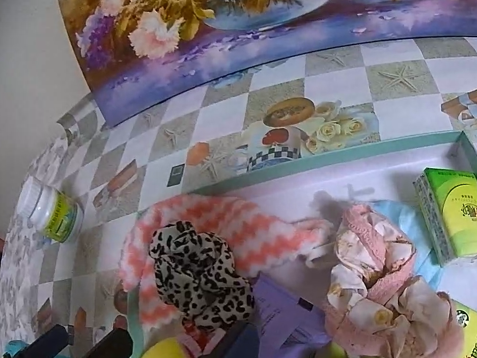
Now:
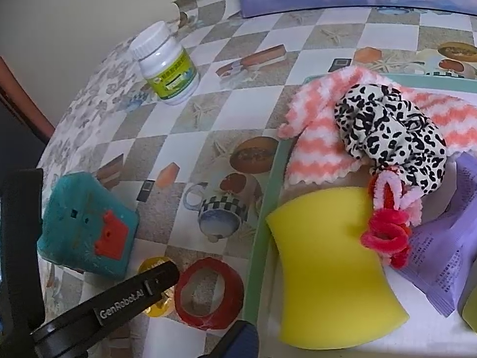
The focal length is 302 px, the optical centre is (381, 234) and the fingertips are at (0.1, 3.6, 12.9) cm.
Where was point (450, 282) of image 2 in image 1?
out of view
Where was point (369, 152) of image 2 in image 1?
[175, 305]
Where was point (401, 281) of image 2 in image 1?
out of view
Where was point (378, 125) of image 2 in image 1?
[167, 283]
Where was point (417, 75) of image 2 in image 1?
[229, 176]
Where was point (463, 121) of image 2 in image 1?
[255, 237]
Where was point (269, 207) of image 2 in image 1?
[138, 354]
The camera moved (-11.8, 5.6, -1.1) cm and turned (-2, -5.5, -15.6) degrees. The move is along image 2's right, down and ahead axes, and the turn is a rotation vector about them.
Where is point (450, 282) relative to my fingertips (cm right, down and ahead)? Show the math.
In image 1: out of view, so can't triangulate
Depth ≈ 17.8 cm
Right of the camera ≈ 4.2 cm
Down from the camera ≈ 2.9 cm
Offset = (right, down, depth) − fingertips = (4.2, 2.9, 17.8) − (0.1, 3.6, 12.9) = (4.1, -0.7, 4.9) cm
Would closing now pinch that exact spot? no
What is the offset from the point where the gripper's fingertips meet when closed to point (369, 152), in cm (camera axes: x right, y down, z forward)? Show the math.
In image 1: (175, 305)
Lens distortion: too large to triangulate
Depth ≈ 18.4 cm
Right of the camera ≈ -0.7 cm
Down from the camera ≈ -5.2 cm
Offset = (right, down, depth) − fingertips = (-0.7, -5.2, 18.4) − (0.1, 3.6, 12.9) = (-0.8, -8.8, 5.5) cm
Would closing now pinch that exact spot? no
